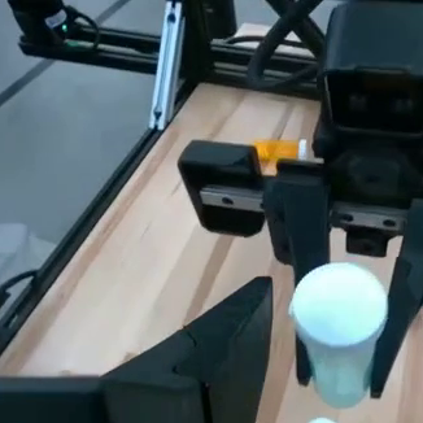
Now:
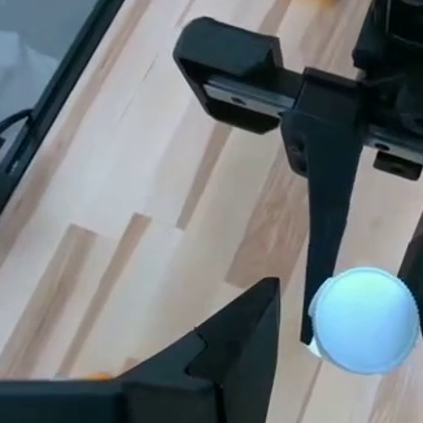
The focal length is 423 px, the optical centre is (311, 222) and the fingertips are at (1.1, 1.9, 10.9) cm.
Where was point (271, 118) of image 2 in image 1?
[255, 214]
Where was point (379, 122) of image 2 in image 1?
[342, 198]
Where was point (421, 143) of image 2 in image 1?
[378, 208]
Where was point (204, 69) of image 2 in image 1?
[199, 174]
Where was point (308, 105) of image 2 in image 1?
[283, 179]
